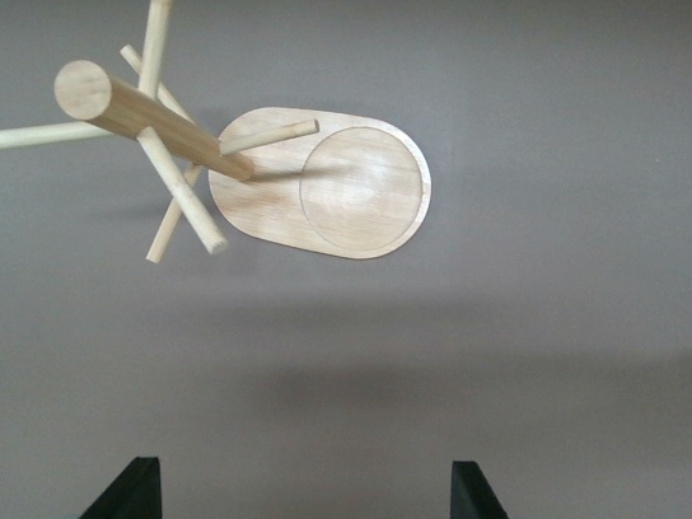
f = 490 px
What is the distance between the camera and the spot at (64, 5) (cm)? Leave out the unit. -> 48.9
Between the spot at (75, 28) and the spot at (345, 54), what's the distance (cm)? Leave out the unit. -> 26.8
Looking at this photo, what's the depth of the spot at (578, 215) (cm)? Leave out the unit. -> 49.2
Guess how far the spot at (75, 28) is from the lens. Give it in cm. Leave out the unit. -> 49.0
